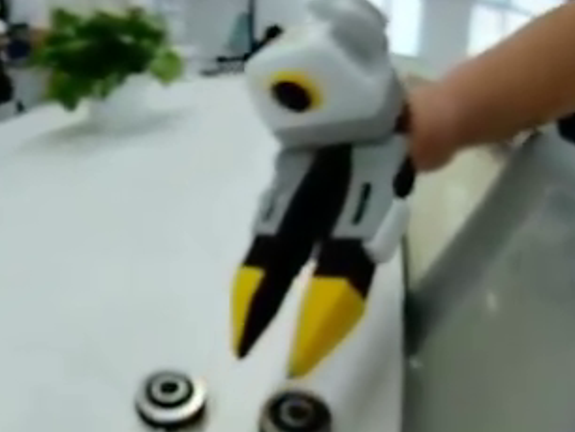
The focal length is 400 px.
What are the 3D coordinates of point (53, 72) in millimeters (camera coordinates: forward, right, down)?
(723, -488, -333)

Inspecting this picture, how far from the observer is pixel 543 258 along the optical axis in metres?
0.239

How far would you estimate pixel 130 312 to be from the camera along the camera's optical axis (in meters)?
0.297

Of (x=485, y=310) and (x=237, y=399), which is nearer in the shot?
(x=237, y=399)

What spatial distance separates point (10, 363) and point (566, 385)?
372 millimetres

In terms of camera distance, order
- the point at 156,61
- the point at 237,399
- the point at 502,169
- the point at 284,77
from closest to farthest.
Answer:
1. the point at 284,77
2. the point at 237,399
3. the point at 502,169
4. the point at 156,61

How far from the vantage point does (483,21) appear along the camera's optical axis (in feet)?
13.889

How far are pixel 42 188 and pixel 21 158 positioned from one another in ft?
0.739

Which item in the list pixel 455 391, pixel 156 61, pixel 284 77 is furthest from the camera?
pixel 156 61

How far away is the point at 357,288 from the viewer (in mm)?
177

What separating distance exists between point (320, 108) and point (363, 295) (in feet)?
0.314

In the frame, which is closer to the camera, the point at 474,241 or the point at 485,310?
the point at 485,310

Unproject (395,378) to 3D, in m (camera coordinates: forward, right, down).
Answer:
(0.260, 0.080, 0.112)

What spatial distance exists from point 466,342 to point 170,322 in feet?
0.767

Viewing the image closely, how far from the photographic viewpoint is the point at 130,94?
812 millimetres

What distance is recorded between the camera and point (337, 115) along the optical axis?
201 mm

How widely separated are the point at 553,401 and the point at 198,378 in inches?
9.03

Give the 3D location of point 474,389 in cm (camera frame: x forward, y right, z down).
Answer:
(24.2, 13.7, 11.6)

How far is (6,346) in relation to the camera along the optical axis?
24.1cm

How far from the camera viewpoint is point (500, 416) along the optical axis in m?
0.207

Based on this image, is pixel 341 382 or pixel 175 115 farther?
pixel 175 115

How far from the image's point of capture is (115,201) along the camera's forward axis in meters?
0.490

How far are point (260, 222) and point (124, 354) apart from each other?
5.48 inches
